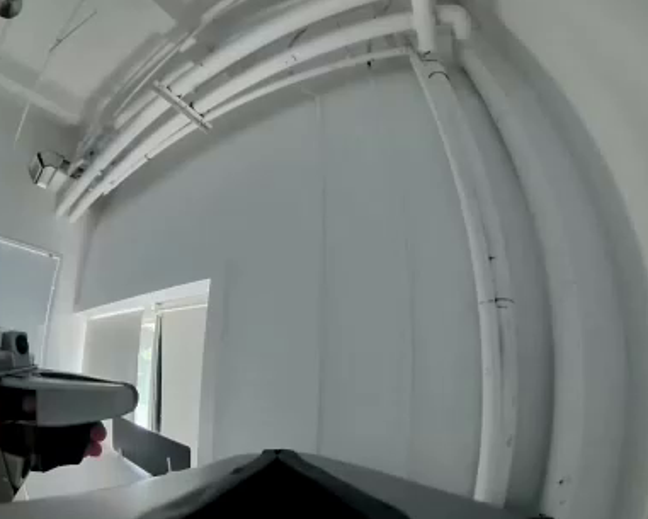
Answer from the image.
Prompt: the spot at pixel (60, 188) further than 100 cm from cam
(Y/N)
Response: Y

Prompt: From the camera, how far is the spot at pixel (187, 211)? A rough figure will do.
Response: 144 cm

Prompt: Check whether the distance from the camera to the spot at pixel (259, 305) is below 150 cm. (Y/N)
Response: Y

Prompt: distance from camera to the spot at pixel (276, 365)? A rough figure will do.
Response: 87 cm

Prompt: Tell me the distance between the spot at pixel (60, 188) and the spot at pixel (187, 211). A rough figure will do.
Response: 204 cm

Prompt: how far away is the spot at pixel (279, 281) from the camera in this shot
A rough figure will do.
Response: 100 cm

